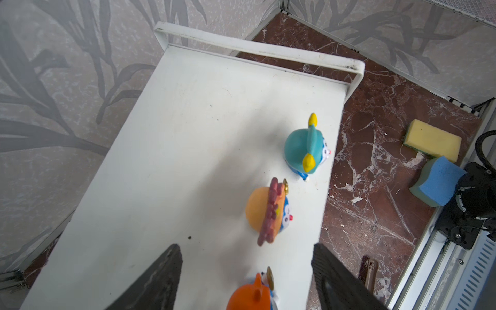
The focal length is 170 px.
Need depth of the teal figurine from the camera. Measure in centimetres. A rough figure will do. Just the number. Answer: 10
Quick check: width of the teal figurine? Measure in centimetres. A rough figure will do. Just the number. Answer: 3
